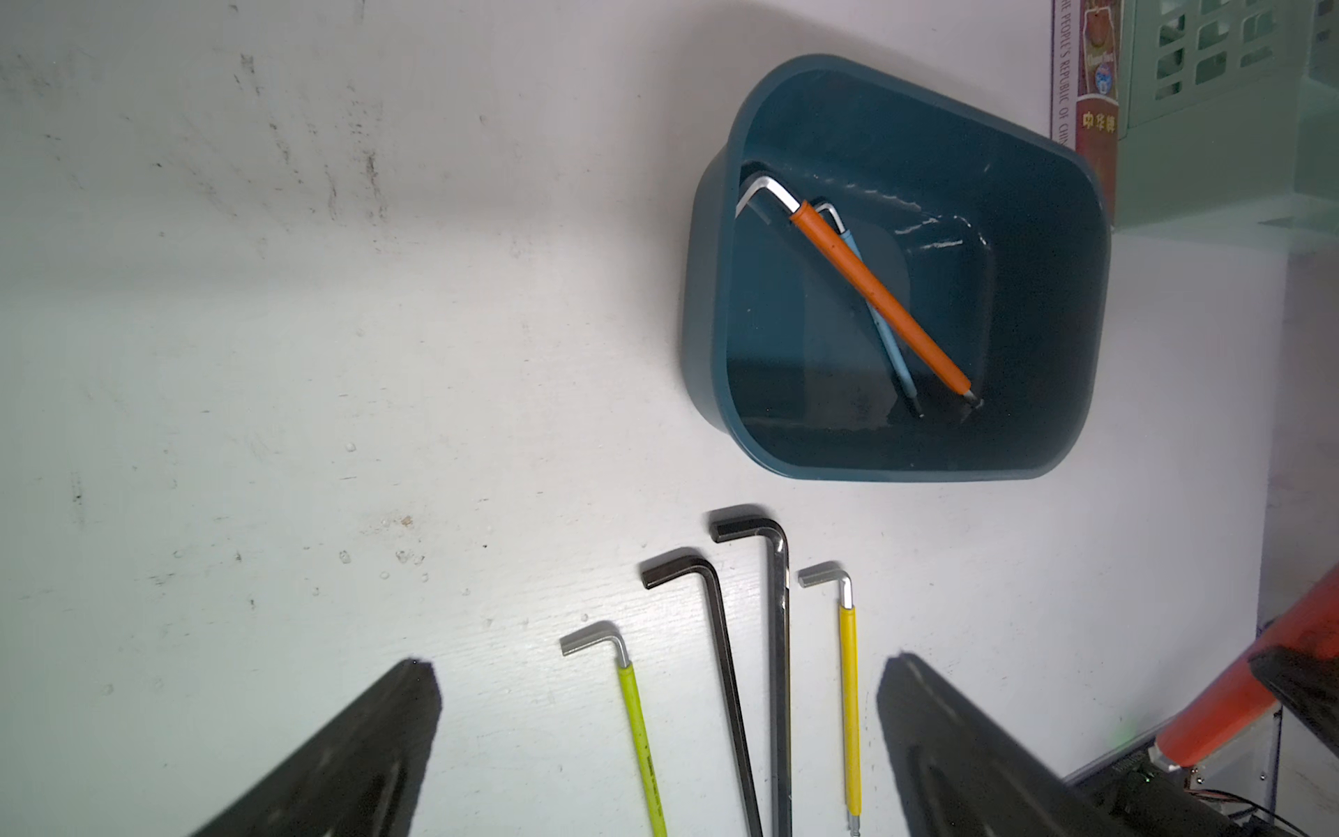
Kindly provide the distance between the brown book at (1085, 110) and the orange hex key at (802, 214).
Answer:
0.257 m
